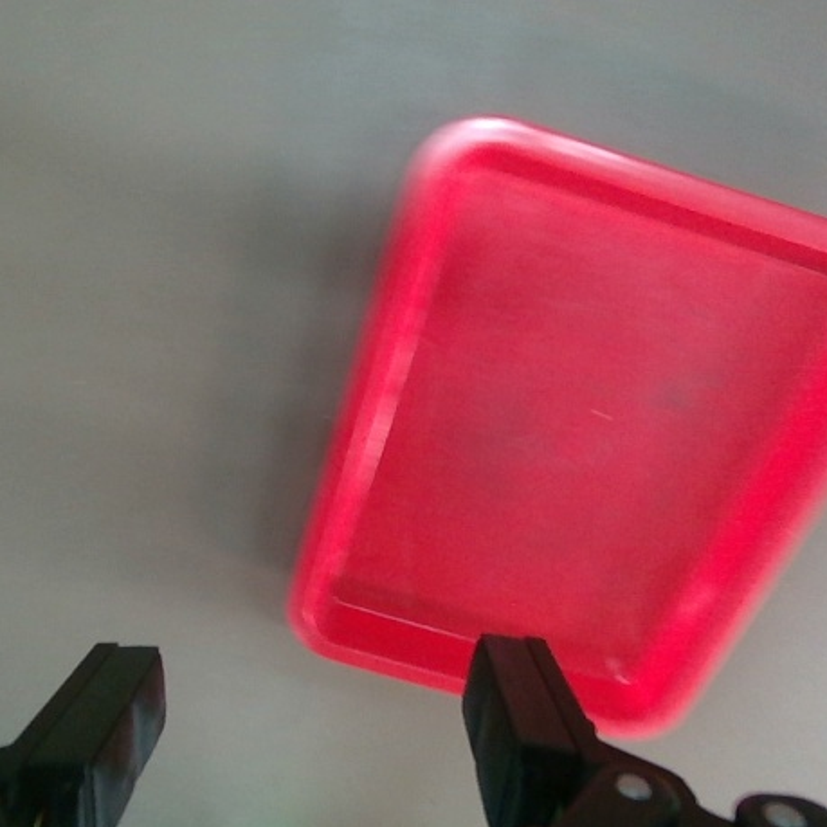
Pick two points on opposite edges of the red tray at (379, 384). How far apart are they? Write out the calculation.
Actual span ≈ 26.8 cm
Edge pixels: (354, 368), (813, 512)
Span in the image = √((813 − 354)² + (512 − 368)²) = 481 px
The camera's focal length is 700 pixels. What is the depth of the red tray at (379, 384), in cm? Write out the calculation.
Distance from the camera = focal length × actual span / span in the image = 700 × 26.8 / 481 = 39.0 cm
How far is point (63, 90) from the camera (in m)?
0.357
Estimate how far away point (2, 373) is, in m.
0.423
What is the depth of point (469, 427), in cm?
40.9
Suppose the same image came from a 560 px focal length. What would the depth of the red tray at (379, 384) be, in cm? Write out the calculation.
Distance from the camera = focal length × actual span / span in the image = 560 × 26.8 / 481 = 31.2 cm
